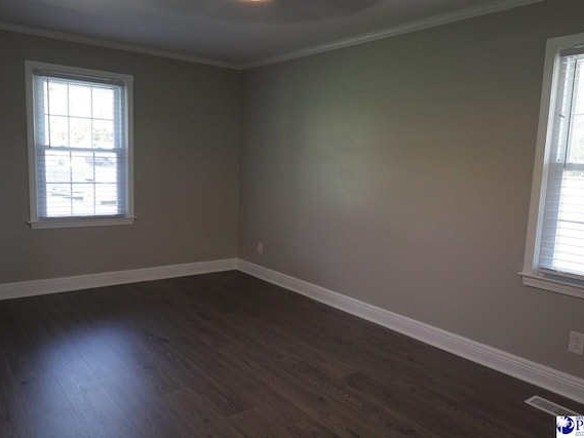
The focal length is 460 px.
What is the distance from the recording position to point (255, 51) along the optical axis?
4485 mm

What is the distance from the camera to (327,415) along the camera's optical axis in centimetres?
242

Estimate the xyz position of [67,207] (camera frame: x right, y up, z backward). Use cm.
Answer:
(-212, 11, -431)

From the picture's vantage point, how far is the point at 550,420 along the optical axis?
243cm

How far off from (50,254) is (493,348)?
3827 mm

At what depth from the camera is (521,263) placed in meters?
2.86

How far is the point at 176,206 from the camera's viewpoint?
4.96 metres

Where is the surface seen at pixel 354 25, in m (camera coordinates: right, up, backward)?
(0.47, 1.47, -3.46)

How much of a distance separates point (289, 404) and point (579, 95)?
2391mm

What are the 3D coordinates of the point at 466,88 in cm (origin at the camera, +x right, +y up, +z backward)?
(118, 88, -310)

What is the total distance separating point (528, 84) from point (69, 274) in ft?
13.6

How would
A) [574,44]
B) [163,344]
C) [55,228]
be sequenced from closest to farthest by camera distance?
[574,44], [163,344], [55,228]

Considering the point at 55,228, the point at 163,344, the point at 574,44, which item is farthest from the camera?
the point at 55,228

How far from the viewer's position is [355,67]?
388cm

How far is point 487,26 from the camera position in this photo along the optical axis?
9.71ft

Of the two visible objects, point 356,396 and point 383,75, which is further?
point 383,75

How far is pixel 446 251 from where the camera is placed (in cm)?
329

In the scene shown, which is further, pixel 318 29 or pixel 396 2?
pixel 318 29

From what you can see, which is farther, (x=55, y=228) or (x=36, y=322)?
(x=55, y=228)

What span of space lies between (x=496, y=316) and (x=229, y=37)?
3.05m

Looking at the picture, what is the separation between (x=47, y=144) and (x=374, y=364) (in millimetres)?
3392

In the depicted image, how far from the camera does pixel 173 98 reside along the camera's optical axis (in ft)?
15.7

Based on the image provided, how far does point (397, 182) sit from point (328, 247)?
1.00 meters
